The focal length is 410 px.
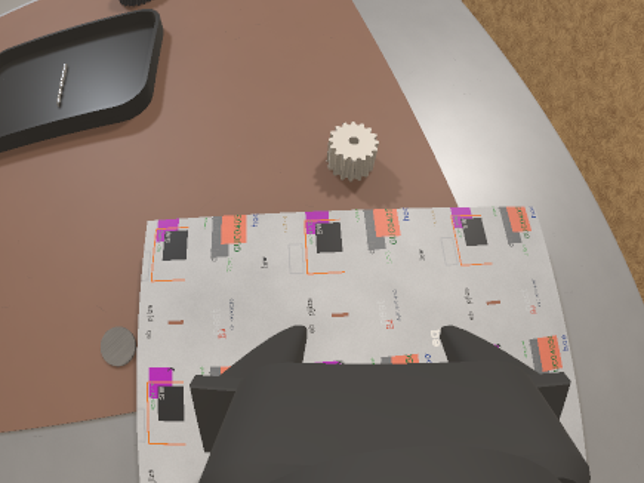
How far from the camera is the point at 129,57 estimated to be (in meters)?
0.287

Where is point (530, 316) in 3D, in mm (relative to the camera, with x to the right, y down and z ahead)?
(107, 38, 191)

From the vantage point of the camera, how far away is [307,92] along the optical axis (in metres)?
0.276

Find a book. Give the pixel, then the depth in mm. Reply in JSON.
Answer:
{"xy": [342, 302], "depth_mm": 192}

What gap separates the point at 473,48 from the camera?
31.2 cm

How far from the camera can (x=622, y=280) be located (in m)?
0.228

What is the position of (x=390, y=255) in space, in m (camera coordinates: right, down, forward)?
(0.034, 0.007, 0.202)

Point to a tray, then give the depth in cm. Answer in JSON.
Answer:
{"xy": [88, 83], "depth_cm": 27.5}

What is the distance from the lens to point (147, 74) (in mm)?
260

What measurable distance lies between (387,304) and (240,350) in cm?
7.1

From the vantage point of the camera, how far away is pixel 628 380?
0.199 m

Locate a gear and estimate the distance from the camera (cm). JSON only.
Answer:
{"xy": [351, 151], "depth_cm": 22.9}

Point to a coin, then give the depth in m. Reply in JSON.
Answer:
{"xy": [117, 345], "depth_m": 0.198}

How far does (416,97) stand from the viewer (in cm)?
28.1

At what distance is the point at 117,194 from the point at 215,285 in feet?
0.336

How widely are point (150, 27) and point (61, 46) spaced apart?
8.9 cm

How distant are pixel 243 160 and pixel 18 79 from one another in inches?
9.62

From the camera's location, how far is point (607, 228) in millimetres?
244
